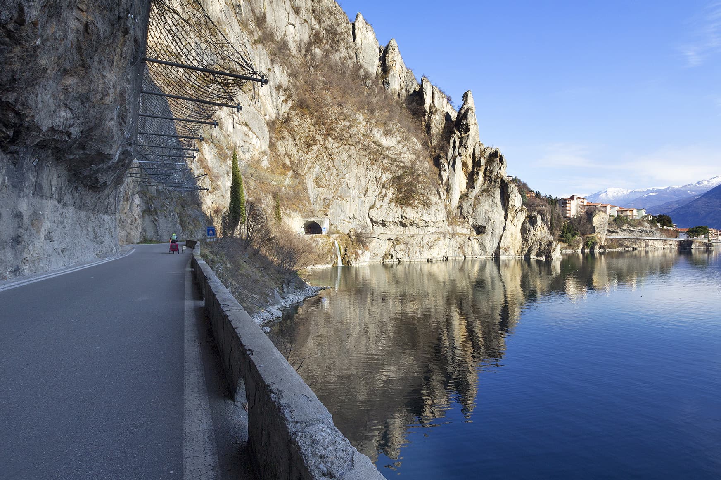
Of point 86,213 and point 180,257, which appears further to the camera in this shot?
point 180,257

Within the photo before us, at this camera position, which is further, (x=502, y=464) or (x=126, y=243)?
(x=126, y=243)

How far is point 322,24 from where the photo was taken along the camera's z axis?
77.8m

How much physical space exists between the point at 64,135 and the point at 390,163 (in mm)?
64888

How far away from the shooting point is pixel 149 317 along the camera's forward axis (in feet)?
25.2

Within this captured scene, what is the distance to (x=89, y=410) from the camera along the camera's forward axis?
3.84 m

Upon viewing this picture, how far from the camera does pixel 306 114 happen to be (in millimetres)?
67911

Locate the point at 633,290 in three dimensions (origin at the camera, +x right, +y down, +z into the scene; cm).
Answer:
(2409, 445, 3603)

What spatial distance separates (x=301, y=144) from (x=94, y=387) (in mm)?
64048

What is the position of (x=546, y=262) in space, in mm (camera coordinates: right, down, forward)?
(33636, 4048, 73796)

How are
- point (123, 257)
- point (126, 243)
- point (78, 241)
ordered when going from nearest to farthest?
point (78, 241) → point (123, 257) → point (126, 243)

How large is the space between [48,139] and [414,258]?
62018 mm

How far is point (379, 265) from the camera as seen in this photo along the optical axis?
2464 inches

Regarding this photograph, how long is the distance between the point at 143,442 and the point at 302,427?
5.76 feet

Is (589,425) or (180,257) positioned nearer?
(589,425)

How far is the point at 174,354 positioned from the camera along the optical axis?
5541 mm

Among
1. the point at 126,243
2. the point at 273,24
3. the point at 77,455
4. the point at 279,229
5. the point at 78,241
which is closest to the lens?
the point at 77,455

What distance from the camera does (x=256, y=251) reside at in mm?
27753

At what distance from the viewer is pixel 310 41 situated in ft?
247

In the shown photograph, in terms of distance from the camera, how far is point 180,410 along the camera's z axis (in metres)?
3.90

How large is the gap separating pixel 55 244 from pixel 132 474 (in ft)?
52.4

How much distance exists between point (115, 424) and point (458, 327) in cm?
2029

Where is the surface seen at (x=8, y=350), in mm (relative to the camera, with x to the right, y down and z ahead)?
(-4589, 1441, 5411)
